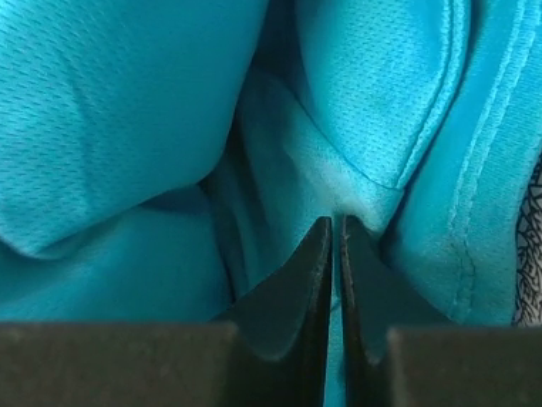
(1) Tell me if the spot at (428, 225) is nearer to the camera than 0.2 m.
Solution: Yes
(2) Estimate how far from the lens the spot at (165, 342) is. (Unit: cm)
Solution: 3.7 cm
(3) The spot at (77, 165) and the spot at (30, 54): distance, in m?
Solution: 0.021 m
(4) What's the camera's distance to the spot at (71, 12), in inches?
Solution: 3.6 in
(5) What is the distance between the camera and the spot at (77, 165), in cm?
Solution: 10.5 cm
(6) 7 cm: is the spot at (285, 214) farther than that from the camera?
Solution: Yes
